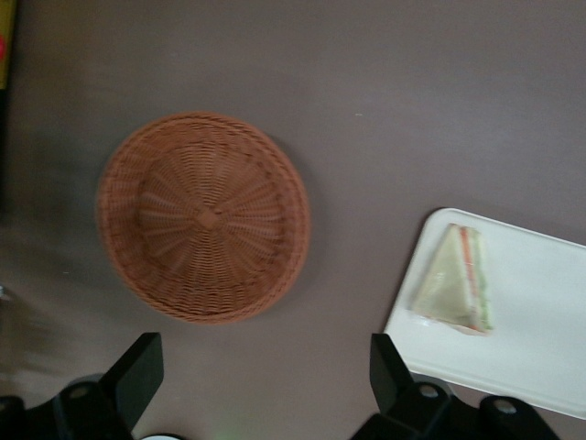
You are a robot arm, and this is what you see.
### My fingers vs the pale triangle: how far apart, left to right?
Right by 250 millimetres.

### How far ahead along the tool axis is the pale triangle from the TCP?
~341 millimetres.

